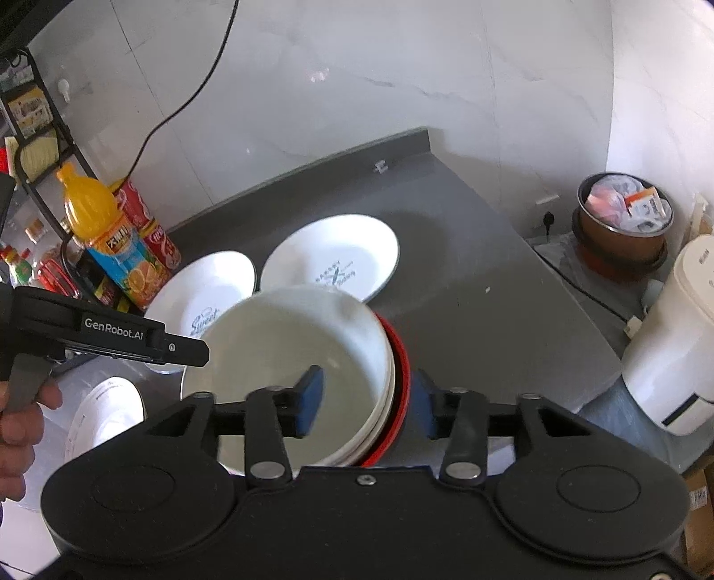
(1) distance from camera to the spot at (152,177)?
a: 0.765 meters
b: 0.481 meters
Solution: b
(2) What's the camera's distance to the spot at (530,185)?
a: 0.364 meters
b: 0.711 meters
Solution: b
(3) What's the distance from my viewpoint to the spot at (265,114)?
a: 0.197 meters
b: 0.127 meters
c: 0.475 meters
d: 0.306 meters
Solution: c
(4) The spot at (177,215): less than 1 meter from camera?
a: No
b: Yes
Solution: b
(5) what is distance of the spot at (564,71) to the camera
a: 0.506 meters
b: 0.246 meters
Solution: a
